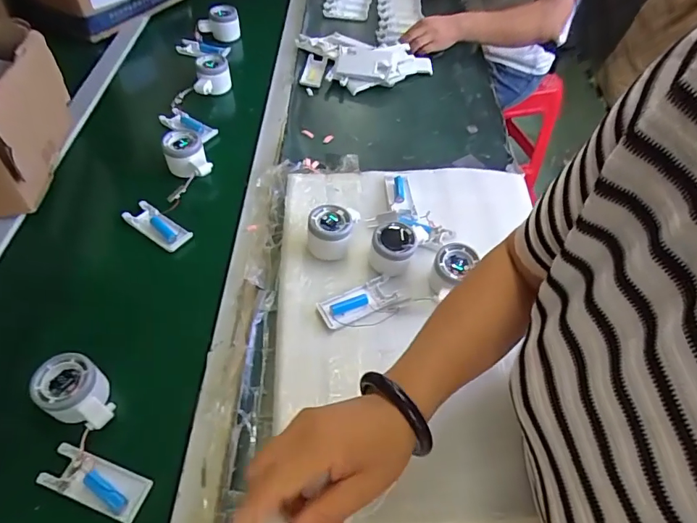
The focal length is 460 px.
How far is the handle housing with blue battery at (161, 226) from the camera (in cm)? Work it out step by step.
Edge pixels: (123, 212), (178, 248)
Real span ≈ 9.3 cm
Span in pixels = √((178 - 123)² + (248 - 212)²) = 66 px
Distance = focal length × real span / span in pixels = 460 × 9.3 / 66 = 64.8 cm
